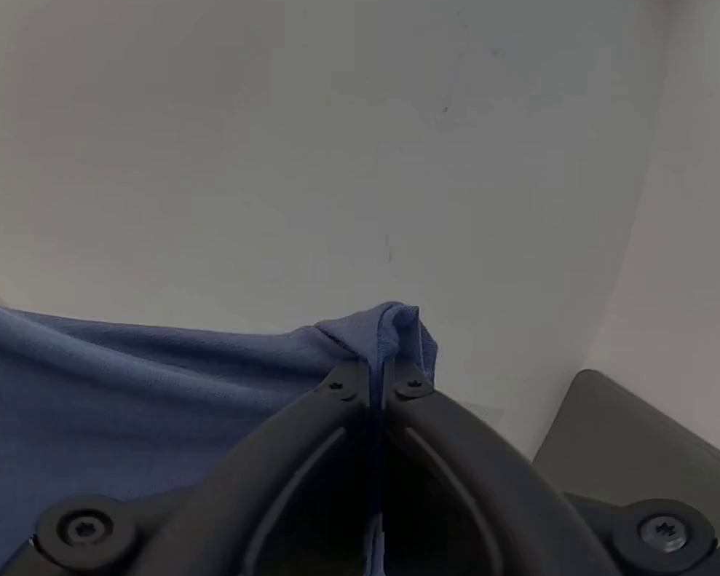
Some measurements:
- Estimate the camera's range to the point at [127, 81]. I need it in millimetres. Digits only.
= 936
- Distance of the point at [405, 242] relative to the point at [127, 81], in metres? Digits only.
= 0.897
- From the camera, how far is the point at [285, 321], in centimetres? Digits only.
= 107.2
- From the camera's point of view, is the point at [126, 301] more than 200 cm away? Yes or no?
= no
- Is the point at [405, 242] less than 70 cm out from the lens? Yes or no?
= no
